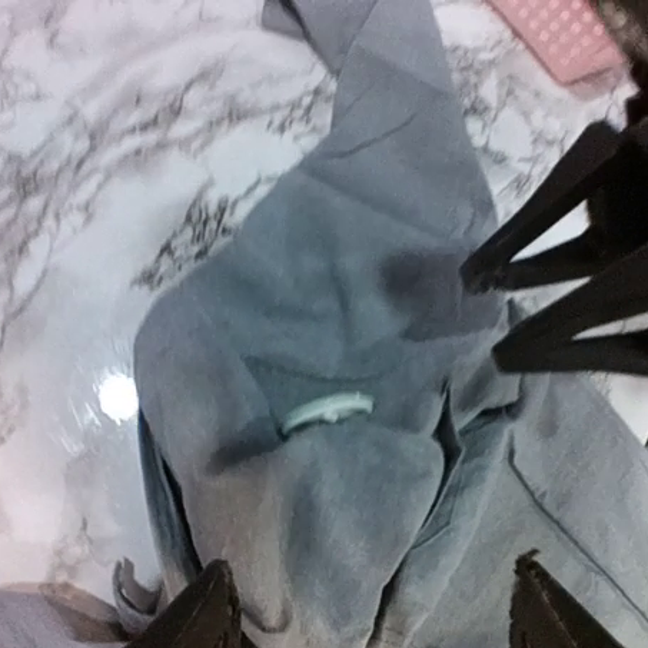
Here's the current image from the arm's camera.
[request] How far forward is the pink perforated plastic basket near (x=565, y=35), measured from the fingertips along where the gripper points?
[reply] In the pointing direction, the distance still to close between the jaws and the pink perforated plastic basket is 36.8 cm.
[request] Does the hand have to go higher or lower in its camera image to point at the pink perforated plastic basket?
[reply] For the fingers to point right at the pink perforated plastic basket, the wrist-cam view says move up.
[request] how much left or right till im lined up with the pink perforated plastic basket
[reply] Compared with the fingertips, the pink perforated plastic basket sits off to the side by 16.8 cm to the right.
